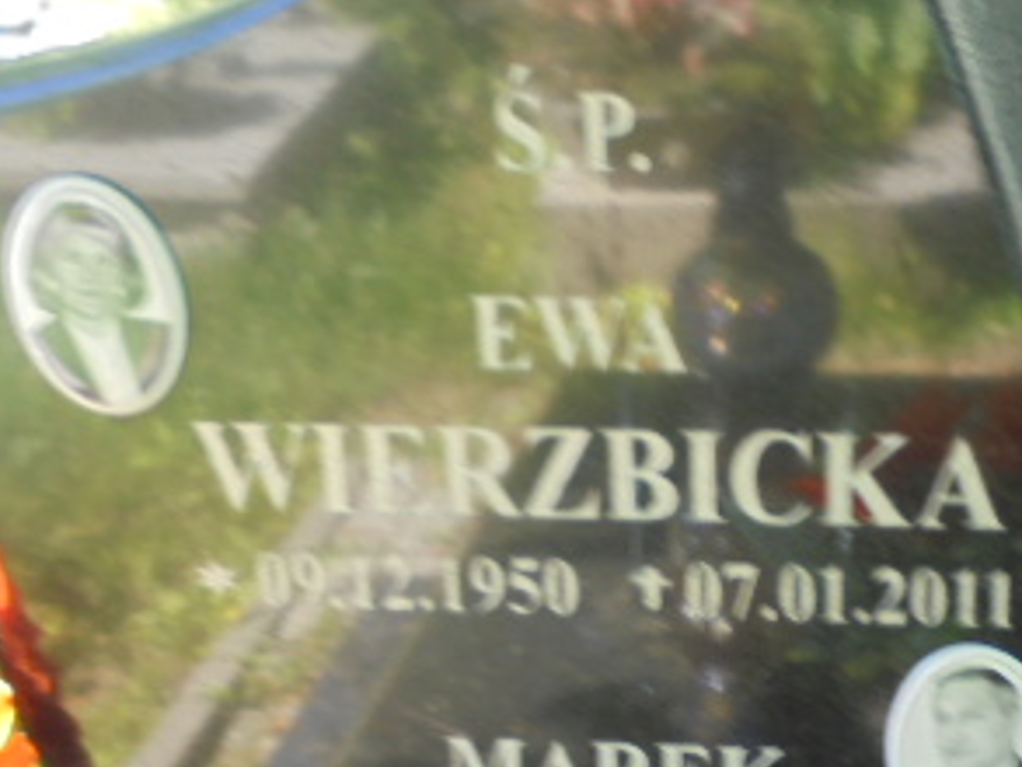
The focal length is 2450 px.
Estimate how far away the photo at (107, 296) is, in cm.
114.1
